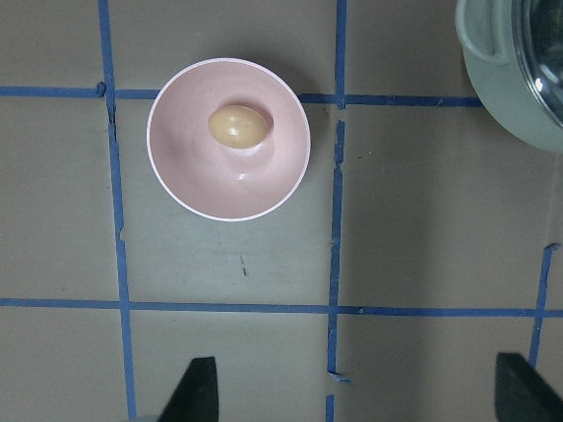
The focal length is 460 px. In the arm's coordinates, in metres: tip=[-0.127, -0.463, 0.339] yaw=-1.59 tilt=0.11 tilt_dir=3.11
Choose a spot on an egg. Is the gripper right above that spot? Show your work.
Egg: pixel (237, 126)
Going straight down, the gripper lands at: (329, 190)
Error right in the picture ≈ -0.091 m
Error up in the picture ≈ 0.071 m
Picture right, in the arm's axes = (cos(yaw), sin(yaw)) = (cos(-1.59), sin(-1.59)) = (-0.019, -1.000)
Picture up, in the arm's axes = (-sin(yaw), cos(yaw)) = (1.000, -0.019)
Move = error right × picture right + error up × picture up = -0.091 × (-0.019, -1.000) + 0.071 × (1.000, -0.019) = (0.073, 0.090) m
Goal = tip + move = (-0.127, -0.463) + (0.073, 0.090) = (-0.054, -0.373) m
Distance to move = √(0.073² + 0.090²) = 0.116 m
Lined up (within 0.02 m)? 0.116 ≥ 0.02, so no
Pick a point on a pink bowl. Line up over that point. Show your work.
Pink bowl: pixel (219, 182)
Going straight down, the gripper lands at: (329, 190)
Error right in the picture ≈ -0.116 m
Error up in the picture ≈ 0.013 m
Picture right, in the arm's axes = (cos(yaw), sin(yaw)) = (cos(-1.59), sin(-1.59)) = (-0.019, -1.000)
Picture up, in the arm's axes = (-sin(yaw), cos(yaw)) = (1.000, -0.019)
Move = error right × picture right + error up × picture up = -0.116 × (-0.019, -1.000) + 0.013 × (1.000, -0.019) = (0.015, 0.116) m
Goal = tip + move = (-0.127, -0.463) + (0.015, 0.116) = (-0.112, -0.347) m
Distance to move = √(0.015² + 0.116²) = 0.117 m
Lined up to begin with (within 0.02 m)? 0.117 ≥ 0.02, so no
